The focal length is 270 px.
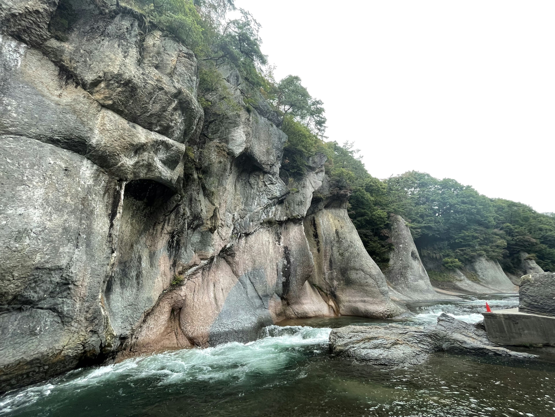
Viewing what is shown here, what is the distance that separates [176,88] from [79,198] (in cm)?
465

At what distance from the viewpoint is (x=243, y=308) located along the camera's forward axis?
1190 centimetres

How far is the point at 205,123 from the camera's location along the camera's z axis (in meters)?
13.0

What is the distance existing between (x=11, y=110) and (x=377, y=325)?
12.1 metres

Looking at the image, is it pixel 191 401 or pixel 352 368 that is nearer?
pixel 191 401

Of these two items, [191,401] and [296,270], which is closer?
[191,401]

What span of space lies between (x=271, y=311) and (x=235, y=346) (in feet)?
13.6

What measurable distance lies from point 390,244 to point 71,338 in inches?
938

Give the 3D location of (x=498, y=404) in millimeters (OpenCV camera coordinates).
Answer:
(3684, 3263, 4484)

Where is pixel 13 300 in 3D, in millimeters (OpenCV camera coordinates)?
(-5140, 1787, 5242)

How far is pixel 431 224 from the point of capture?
30859mm

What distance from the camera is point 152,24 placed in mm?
9727

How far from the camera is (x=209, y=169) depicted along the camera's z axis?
12.2 metres

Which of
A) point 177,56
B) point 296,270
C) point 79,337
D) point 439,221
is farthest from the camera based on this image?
point 439,221

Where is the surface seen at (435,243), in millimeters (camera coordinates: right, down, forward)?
(18868, 4146, 32094)

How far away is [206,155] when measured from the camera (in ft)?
40.5

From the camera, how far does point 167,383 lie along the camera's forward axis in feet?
19.5

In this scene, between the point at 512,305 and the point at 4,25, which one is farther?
the point at 512,305

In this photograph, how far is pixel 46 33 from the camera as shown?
681 centimetres

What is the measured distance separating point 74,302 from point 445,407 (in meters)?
7.63

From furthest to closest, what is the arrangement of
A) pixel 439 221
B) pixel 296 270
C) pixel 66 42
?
pixel 439 221, pixel 296 270, pixel 66 42

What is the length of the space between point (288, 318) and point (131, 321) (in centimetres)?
881

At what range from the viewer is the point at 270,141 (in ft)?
52.3
